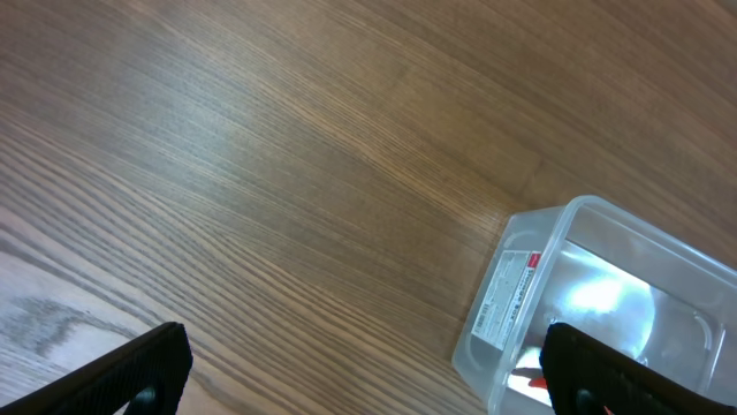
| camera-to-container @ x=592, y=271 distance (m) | 0.382 |
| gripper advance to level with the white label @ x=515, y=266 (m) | 0.184 |
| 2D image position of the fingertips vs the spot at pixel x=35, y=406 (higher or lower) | higher |
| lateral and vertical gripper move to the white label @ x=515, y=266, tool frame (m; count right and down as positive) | [+0.121, +0.106] |
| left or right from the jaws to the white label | right |
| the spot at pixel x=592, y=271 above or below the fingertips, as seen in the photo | above |
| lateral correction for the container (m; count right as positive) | +0.230 |
